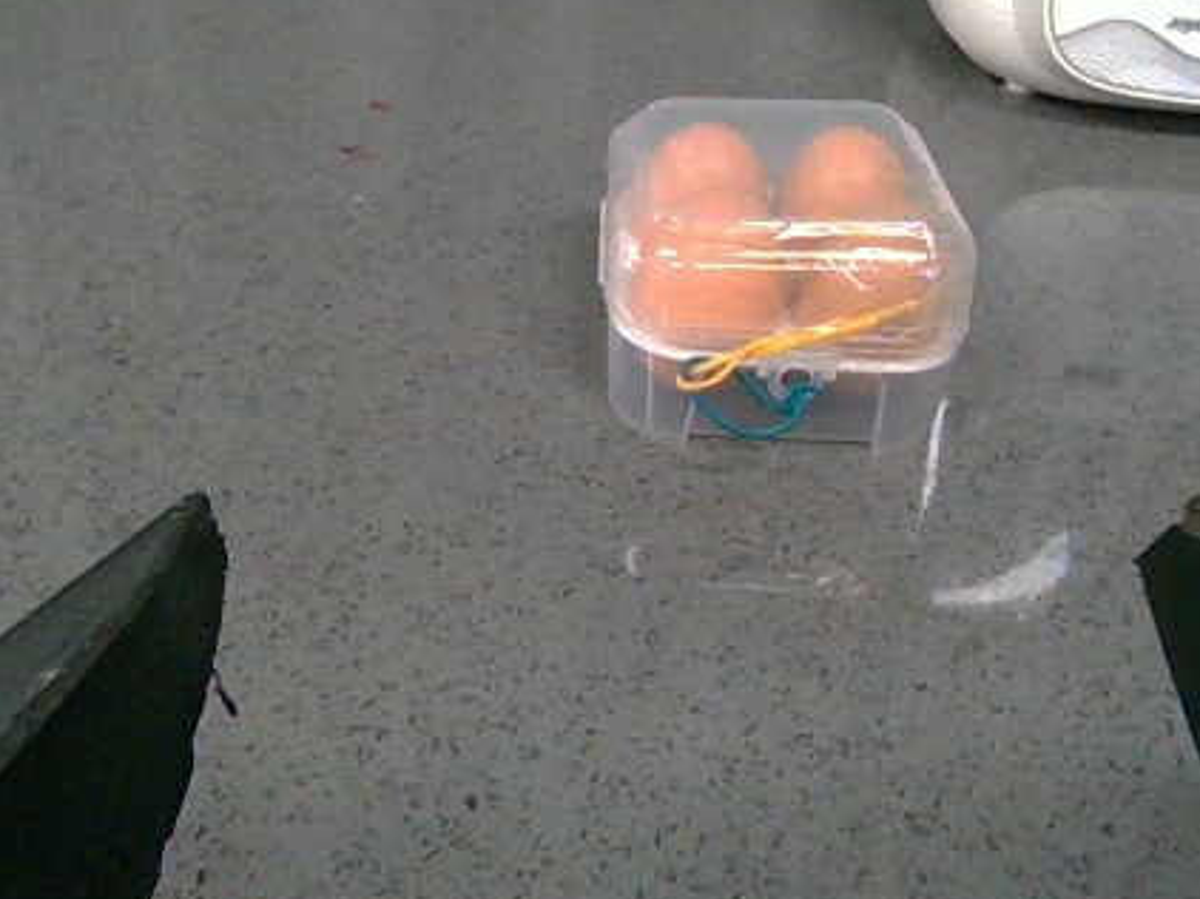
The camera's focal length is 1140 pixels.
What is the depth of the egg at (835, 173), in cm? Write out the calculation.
True size ≈ 3.4 cm
Edges: (789, 173), (905, 173)
Size in pixels = 905 - 789 = 116 px
Depth = focal length × true size / size in pixels = 1140 × 3.4 / 116 = 33.4 cm
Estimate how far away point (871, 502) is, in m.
0.300
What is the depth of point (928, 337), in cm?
29.9
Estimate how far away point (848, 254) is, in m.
0.292
